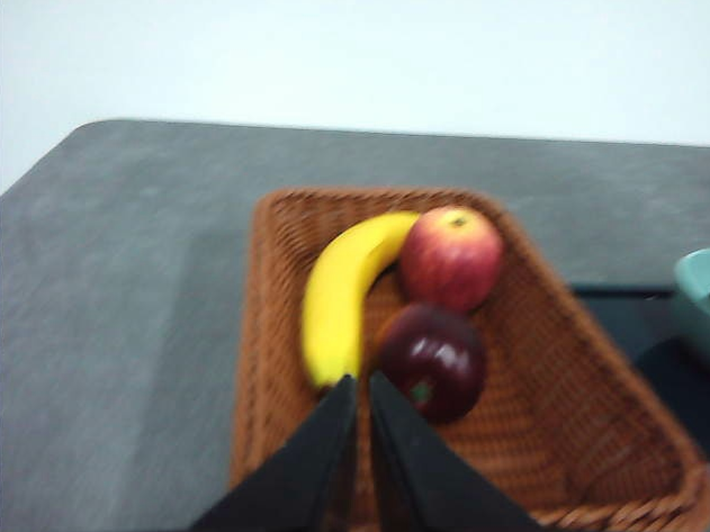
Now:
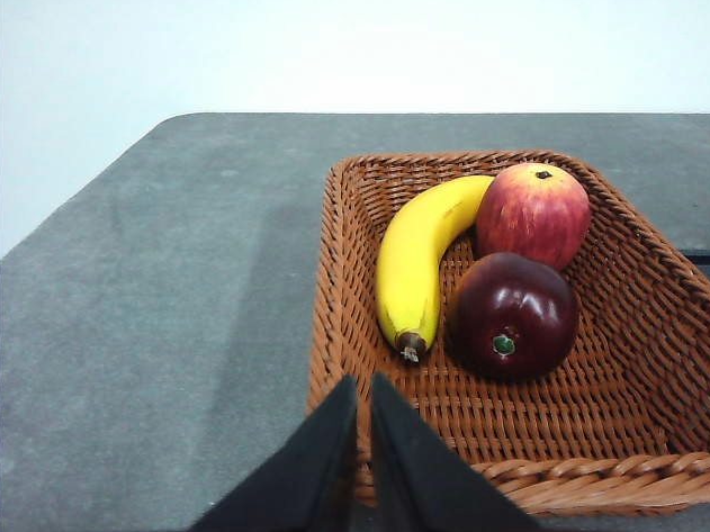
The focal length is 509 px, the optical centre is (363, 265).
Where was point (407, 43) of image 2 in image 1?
[337, 62]
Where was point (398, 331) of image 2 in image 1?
[322, 377]
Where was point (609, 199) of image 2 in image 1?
[519, 243]
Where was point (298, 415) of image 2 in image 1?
[223, 463]
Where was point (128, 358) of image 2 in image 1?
[43, 405]
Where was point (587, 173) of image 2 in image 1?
[500, 215]
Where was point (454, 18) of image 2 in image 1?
[382, 41]
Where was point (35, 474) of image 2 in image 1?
out of view
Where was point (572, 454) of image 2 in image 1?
hidden
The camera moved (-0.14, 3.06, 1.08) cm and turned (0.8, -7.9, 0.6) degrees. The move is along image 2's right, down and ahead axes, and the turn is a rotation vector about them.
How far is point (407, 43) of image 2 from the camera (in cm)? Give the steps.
In image 1: (337, 62)
Lens distortion: small
With the camera's turn undone = (337, 62) rotated by (-0.8, 7.9, -0.6) degrees = (405, 70)
Disparity in y = 70 - 43 = 27 px
Pixels from centre = 70 - 265 = -195 px
Depth = (focal length × move down - pixels from centre × move ahead) / disparity = (509 × 3.06 - (-195) × 1.08) / 27 = (1557.54 - (-210.6)) / 27 = 1768.14 / 27 = 65.5 cm
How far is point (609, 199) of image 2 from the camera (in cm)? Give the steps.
In image 1: (519, 243)
Lens distortion: small
With the camera's turn undone = (519, 243) rotated by (-0.8, 7.9, -0.6) degrees = (599, 247)
Disparity in y = 247 - 199 = 48 px
Pixels from centre = 247 - 265 = -18 px
Depth = (focal length × move down - pixels from centre × move ahead) / disparity = (509 × 3.06 - (-18) × 1.08) / 48 = (1557.54 - (-19.44)) / 48 = 1576.98 / 48 = 32.9 cm
